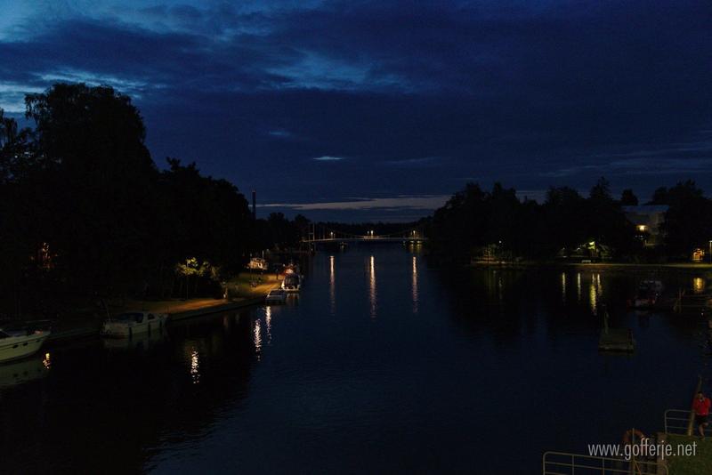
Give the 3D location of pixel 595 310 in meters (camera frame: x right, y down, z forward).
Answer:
(28.91, 8.85, 76.00)

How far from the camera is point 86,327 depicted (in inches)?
2276

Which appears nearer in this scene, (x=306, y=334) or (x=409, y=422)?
(x=409, y=422)

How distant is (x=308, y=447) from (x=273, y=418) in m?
4.81

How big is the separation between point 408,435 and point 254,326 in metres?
37.9

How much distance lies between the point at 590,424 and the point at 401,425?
30.9 feet

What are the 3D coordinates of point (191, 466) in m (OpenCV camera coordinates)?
(-7.00, 9.77, 26.89)

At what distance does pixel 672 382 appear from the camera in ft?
130

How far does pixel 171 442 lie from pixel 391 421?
431 inches

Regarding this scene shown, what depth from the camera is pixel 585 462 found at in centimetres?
2678

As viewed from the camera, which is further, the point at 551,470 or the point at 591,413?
the point at 591,413

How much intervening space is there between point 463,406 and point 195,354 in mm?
24054

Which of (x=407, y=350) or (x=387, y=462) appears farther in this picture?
(x=407, y=350)

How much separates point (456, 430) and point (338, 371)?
578 inches

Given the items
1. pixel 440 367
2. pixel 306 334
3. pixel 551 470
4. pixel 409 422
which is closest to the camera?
pixel 551 470

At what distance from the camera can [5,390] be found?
127ft

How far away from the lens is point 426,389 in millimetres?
39281

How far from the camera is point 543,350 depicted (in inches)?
2035

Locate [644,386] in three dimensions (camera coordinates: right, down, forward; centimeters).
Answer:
(1782, 920, 3891)

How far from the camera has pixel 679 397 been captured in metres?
36.0

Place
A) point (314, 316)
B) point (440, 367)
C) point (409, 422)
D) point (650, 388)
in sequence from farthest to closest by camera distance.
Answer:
point (314, 316)
point (440, 367)
point (650, 388)
point (409, 422)

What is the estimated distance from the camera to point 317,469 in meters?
26.6

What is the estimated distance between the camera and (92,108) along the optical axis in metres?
70.2
